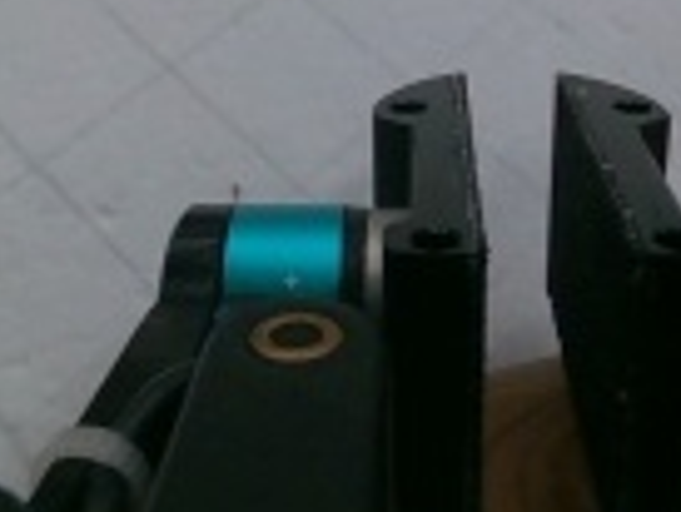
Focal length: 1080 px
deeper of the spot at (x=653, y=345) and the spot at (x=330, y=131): The spot at (x=330, y=131)
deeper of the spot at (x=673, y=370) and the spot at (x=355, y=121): The spot at (x=355, y=121)
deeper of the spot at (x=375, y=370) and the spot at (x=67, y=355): The spot at (x=67, y=355)
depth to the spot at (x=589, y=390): 8.8 centimetres
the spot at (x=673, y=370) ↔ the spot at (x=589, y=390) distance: 1.2 centimetres
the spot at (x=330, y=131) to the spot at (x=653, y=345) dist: 6.3 centimetres
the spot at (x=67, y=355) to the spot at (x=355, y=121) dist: 4.2 centimetres
